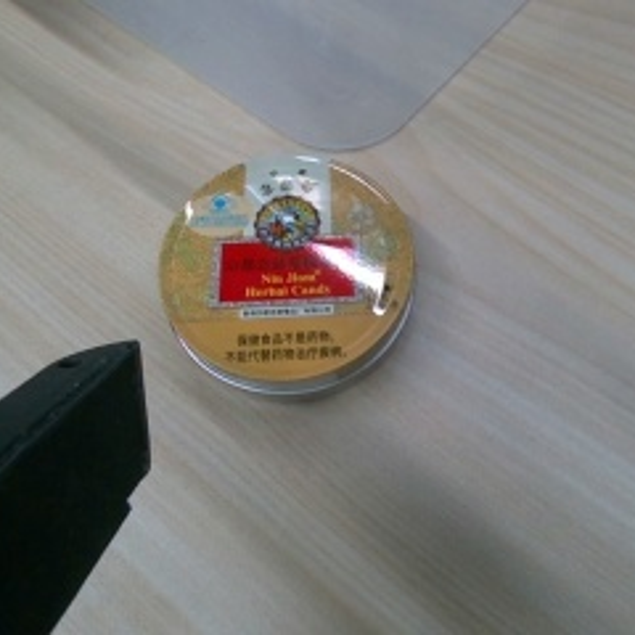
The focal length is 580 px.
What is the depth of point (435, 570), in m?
0.148
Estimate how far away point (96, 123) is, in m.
0.204
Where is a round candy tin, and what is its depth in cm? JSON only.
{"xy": [287, 250], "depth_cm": 15.7}
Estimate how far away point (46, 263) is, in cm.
18.2
